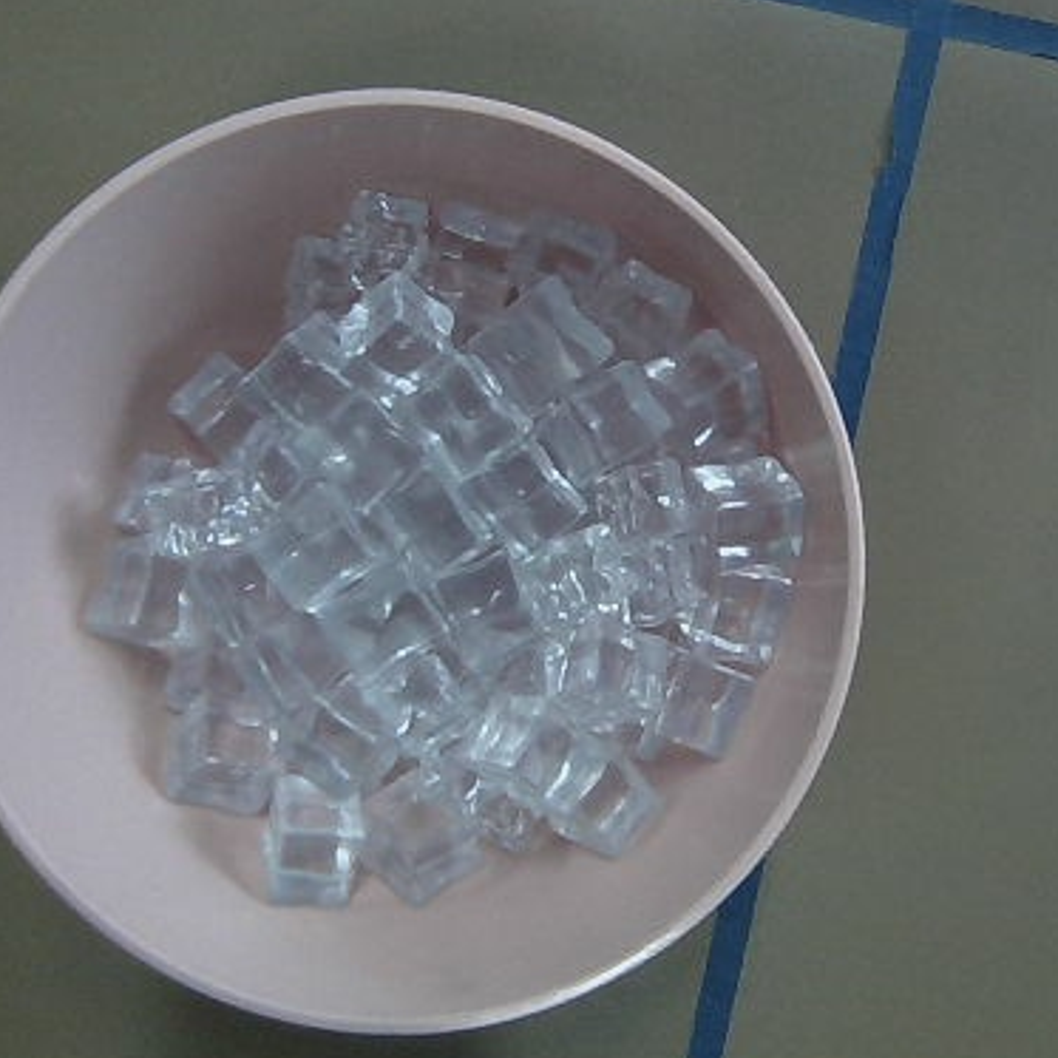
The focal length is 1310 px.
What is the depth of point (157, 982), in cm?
37.7
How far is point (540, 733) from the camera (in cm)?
32.5
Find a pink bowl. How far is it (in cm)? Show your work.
Pixel: (160, 273)
Endpoints: (392, 92), (392, 1031)
Span in pixels = 1031 - 92 = 939 px
Physical span ≈ 20.1 cm
Depth = focal length · physical span / span in pixels = 1310 · 20.1 / 939 = 28.0 cm
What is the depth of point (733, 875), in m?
0.284
